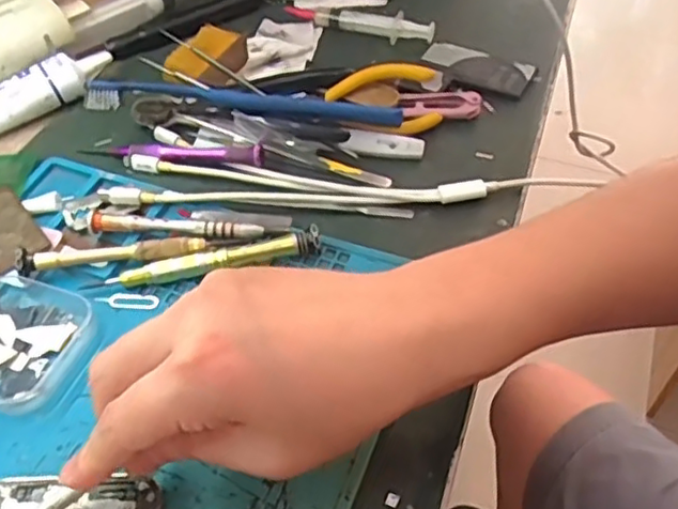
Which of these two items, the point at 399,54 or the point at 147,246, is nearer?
the point at 147,246

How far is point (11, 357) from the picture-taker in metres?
0.320

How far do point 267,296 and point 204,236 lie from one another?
0.449ft

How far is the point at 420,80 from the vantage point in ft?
1.462

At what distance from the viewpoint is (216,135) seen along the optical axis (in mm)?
428

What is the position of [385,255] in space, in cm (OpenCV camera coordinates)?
(2.5, 0.0, 36.0)

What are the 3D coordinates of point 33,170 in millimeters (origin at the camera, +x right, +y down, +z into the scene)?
(-184, -51, 412)

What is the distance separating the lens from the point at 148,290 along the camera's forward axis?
35.2 centimetres

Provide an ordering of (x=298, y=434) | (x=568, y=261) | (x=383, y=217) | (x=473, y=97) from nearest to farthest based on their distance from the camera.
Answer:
(x=298, y=434) < (x=568, y=261) < (x=383, y=217) < (x=473, y=97)

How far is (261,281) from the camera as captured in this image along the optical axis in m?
0.248

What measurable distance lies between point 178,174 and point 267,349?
21.3cm

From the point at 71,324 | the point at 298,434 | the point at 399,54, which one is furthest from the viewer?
the point at 399,54

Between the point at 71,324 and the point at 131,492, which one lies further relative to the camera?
the point at 71,324

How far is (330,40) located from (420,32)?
2.71 inches

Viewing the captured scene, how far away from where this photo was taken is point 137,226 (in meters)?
0.368

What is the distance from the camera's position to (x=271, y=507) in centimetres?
27.7

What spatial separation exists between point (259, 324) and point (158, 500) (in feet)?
0.326

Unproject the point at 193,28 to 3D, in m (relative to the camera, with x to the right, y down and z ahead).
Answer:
(-0.107, -0.166, 0.501)

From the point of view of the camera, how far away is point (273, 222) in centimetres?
37.6

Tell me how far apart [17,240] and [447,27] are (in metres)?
0.439

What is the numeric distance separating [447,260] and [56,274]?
0.688 feet

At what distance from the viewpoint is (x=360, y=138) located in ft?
1.352
